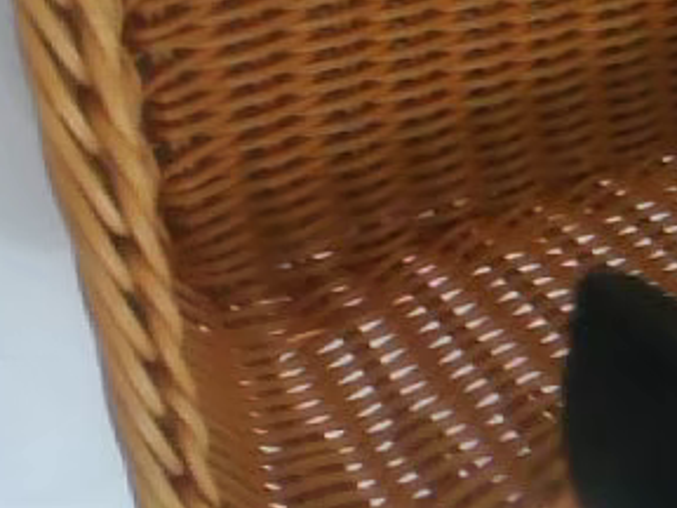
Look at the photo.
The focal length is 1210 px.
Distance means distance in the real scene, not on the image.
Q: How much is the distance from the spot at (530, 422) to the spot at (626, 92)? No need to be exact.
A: It's about 11cm.
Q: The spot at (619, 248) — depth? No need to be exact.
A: Depth: 32cm.
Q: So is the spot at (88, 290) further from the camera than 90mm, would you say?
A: yes
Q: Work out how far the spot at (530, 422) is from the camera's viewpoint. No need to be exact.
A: I'd estimate 28cm.
